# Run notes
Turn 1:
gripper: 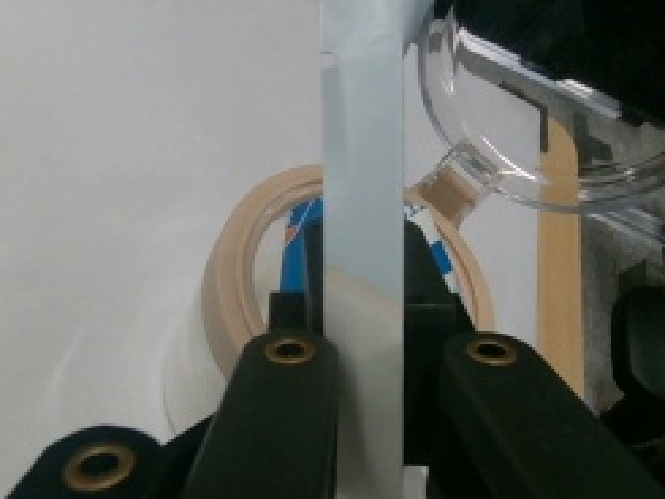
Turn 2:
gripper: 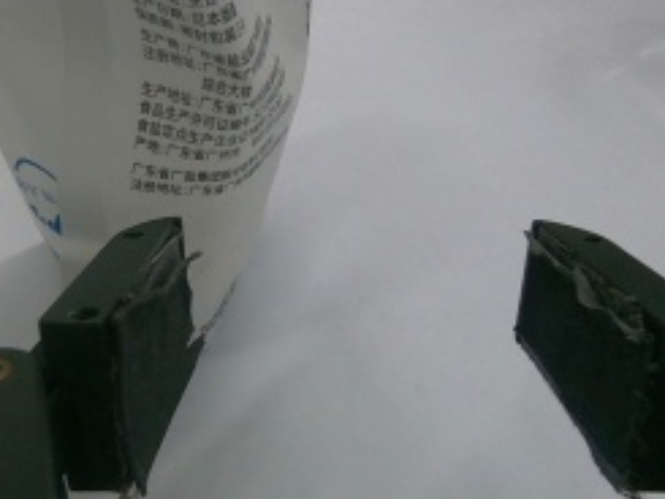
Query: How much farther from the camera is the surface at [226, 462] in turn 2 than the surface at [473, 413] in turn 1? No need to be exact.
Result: 6 centimetres.
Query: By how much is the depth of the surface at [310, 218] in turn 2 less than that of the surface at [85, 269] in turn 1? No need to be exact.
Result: 4 centimetres.
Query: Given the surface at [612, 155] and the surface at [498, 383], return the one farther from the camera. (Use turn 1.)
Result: The surface at [612, 155].
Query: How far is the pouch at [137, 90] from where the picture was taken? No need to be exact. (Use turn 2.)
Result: ~10 centimetres.
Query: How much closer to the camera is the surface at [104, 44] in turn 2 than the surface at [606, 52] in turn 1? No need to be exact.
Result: 7 centimetres.
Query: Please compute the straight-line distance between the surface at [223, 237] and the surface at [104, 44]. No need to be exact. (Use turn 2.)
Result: ~4 centimetres.
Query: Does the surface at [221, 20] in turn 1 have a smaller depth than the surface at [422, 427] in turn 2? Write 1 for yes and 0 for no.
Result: 0
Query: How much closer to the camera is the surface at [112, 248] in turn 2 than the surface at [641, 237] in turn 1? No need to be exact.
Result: 137 centimetres.
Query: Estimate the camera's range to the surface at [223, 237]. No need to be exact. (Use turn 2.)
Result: ~10 centimetres.
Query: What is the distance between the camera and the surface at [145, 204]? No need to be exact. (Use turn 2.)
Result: ~10 centimetres.
